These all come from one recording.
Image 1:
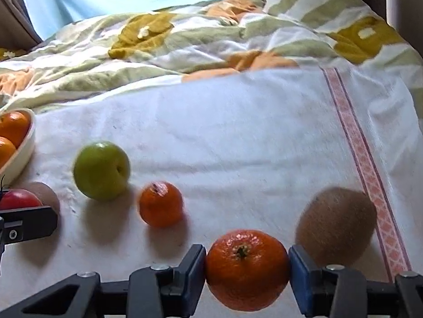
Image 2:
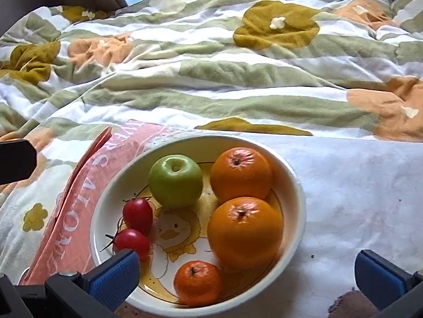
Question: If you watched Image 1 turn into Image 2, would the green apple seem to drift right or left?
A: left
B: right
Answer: B

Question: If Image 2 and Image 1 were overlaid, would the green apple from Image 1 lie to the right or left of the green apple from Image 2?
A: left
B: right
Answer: A

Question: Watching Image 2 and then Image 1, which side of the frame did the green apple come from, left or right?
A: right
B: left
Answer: A

